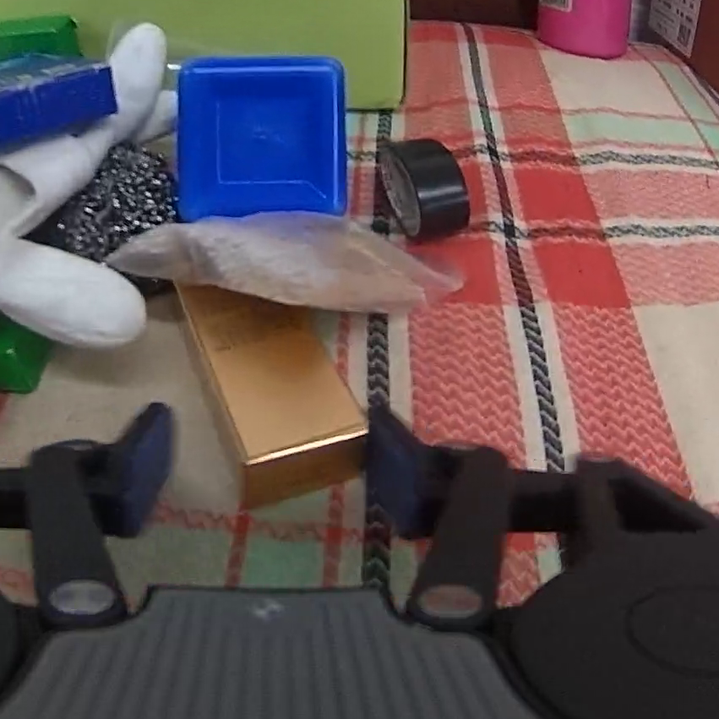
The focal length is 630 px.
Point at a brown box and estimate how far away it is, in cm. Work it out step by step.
Pixel: (294, 424)
Edges: (214, 398), (331, 362)
Apparent size = √((331 − 214)² + (398 − 362)²) = 122 px
Actual size ≈ 3.1 cm
Distance from the camera = focal length × actual size / apparent size = 630 × 3.1 / 122 = 16.0 cm
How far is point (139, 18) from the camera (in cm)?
27.4
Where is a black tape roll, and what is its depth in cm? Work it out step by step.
Pixel: (421, 176)
Edges: (410, 140), (441, 235)
Apparent size = √((441 − 410)² + (235 − 140)²) = 100 px
Actual size ≈ 3.7 cm
Distance from the camera = focal length × actual size / apparent size = 630 × 3.7 / 100 = 23.3 cm
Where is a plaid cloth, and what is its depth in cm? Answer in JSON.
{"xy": [716, 309], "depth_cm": 18.5}
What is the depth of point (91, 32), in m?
0.282
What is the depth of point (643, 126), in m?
0.271
